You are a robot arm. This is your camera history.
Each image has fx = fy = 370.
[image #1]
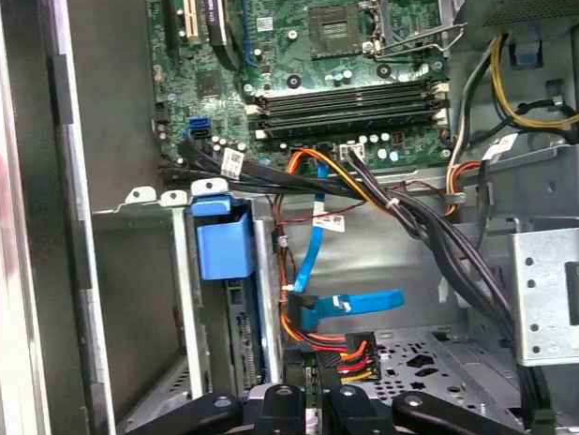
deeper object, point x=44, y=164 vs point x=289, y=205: Point x=289, y=205
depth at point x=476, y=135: 313 mm
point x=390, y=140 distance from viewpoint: 302 mm
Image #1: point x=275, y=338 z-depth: 188 mm
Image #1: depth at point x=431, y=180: 312 mm
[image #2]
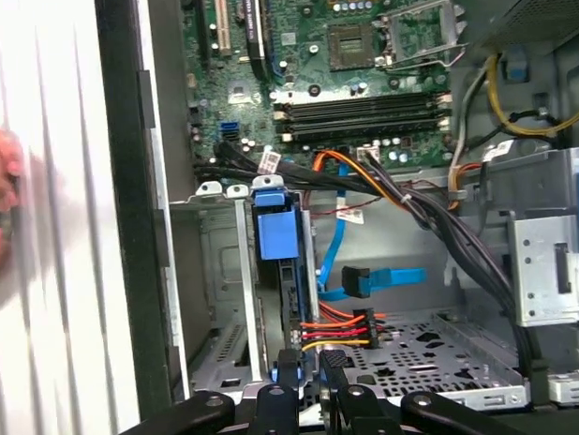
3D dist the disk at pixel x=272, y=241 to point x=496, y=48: 272 mm
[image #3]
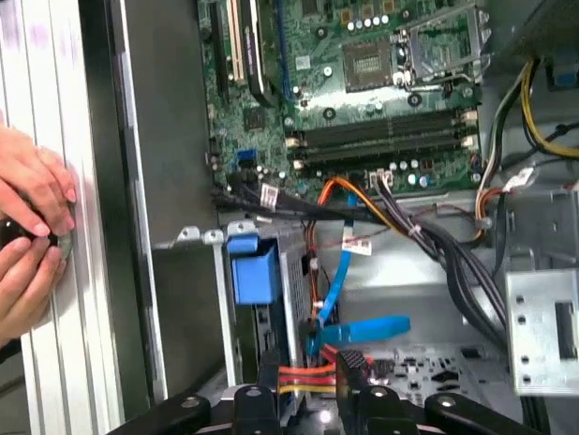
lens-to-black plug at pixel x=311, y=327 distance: 258 mm
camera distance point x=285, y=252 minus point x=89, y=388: -208 mm
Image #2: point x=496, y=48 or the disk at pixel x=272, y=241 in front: The disk at pixel x=272, y=241
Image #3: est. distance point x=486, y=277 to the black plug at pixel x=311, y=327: 120 mm
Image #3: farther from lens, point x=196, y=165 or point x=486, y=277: Point x=196, y=165
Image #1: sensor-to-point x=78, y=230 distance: 168 mm
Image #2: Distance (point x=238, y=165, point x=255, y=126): 70 mm
